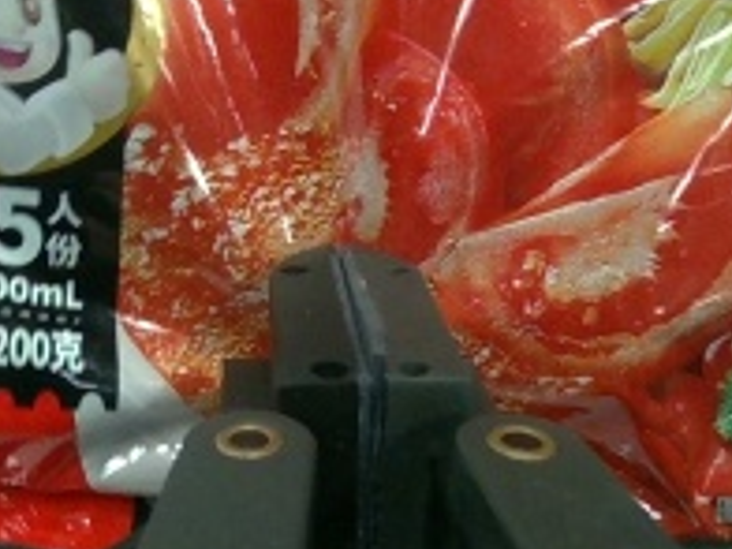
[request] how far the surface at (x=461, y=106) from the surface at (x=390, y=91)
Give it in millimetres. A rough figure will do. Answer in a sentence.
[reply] I get 11 mm.
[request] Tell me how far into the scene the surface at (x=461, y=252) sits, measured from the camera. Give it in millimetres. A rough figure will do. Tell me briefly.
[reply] About 110 mm from the camera.
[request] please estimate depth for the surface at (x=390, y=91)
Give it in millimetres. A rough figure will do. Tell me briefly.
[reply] 117 mm from the camera.
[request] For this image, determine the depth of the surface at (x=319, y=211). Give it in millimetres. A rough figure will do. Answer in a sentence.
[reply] Its depth is about 109 mm.
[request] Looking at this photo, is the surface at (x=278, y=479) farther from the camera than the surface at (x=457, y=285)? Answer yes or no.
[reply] No.
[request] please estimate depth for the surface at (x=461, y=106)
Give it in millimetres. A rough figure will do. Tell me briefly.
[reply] 121 mm or so.
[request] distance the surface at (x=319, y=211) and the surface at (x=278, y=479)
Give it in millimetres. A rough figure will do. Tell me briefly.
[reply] Straight line: 49 mm.
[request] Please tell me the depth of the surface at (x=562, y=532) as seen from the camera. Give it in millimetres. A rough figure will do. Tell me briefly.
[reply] Depth: 63 mm.
